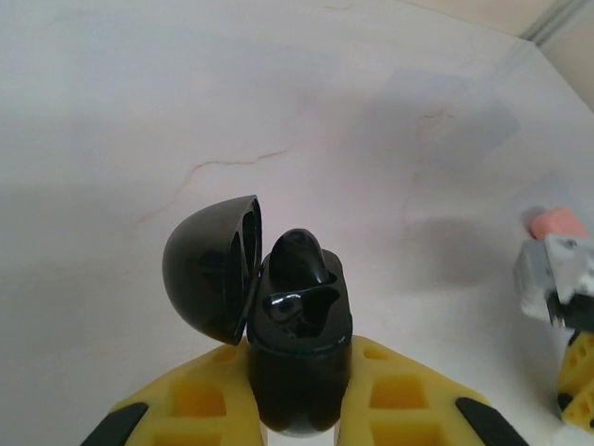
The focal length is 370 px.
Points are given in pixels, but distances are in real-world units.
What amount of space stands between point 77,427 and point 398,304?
0.182 meters

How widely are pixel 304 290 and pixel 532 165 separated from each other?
447mm

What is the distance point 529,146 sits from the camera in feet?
1.474

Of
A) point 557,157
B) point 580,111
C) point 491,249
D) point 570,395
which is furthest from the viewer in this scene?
point 580,111

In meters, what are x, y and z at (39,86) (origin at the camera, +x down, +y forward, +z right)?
(-0.080, 0.212, -0.150)

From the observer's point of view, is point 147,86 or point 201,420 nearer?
point 201,420

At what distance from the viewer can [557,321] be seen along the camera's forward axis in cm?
18.3

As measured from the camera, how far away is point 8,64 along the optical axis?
0.211 metres

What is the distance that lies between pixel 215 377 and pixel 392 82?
0.381m

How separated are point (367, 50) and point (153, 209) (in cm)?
31.0

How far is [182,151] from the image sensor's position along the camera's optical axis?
23.0 centimetres

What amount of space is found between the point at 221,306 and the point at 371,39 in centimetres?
43.4

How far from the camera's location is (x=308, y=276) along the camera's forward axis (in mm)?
83

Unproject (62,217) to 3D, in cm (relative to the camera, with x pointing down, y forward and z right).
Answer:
(-0.3, 18.0, -11.5)

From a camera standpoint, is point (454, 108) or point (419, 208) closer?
point (419, 208)

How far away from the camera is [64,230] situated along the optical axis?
0.177m

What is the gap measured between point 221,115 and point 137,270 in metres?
0.129

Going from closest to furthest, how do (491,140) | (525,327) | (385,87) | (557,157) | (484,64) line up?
(525,327), (385,87), (491,140), (557,157), (484,64)

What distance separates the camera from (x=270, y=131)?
0.894 ft

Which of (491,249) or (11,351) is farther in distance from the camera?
(491,249)

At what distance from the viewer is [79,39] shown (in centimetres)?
24.2

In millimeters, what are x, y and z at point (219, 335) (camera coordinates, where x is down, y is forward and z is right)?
(20, 65, -14)

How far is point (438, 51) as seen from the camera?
0.484 meters
